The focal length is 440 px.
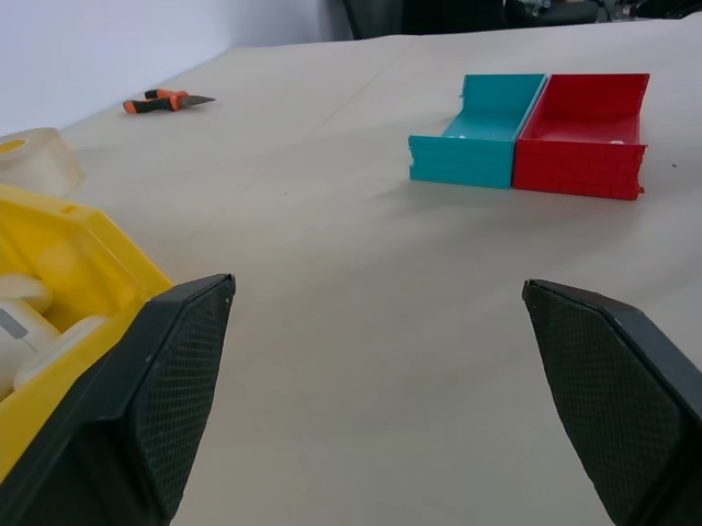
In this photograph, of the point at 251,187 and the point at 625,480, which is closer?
the point at 625,480

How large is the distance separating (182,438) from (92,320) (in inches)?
6.80

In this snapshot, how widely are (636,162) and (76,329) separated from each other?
0.338 metres

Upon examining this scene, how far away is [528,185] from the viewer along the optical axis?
0.315m

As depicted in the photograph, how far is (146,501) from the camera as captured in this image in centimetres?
6.3

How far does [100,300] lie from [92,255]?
0.037 m

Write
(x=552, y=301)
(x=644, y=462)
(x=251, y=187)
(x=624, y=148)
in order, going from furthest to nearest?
(x=251, y=187) → (x=624, y=148) → (x=552, y=301) → (x=644, y=462)

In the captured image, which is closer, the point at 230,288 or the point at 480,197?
the point at 230,288

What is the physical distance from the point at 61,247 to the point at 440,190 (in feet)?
0.835

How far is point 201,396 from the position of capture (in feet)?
0.256

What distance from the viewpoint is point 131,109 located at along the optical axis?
64.7cm

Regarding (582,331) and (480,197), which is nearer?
(582,331)

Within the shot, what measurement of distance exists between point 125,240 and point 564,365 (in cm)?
19.0

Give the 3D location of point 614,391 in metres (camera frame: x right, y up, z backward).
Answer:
(0.043, -0.020, -0.069)

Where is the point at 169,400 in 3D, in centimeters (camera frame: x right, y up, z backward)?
(-2.7, -2.0, -6.6)

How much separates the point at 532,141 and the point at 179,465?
0.295 meters

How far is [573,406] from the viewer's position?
0.265 feet

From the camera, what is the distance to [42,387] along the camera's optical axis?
0.589ft

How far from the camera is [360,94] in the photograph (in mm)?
560

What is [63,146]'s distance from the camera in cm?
46.6

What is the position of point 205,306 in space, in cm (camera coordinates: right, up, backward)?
(-2.7, -0.8, -8.3)

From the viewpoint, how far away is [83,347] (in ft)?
0.635

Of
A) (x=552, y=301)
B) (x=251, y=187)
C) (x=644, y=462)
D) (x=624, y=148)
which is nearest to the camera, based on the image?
(x=644, y=462)
